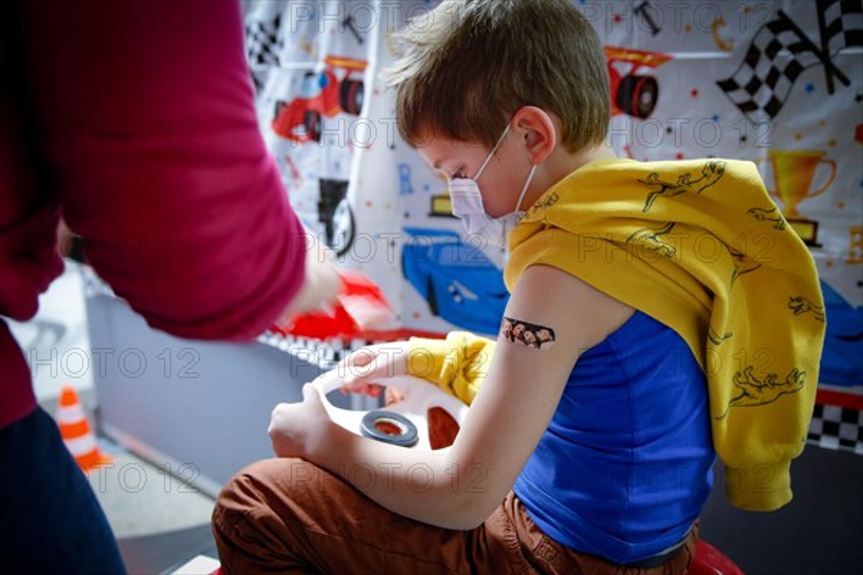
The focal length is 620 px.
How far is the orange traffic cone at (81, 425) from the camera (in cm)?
184.0
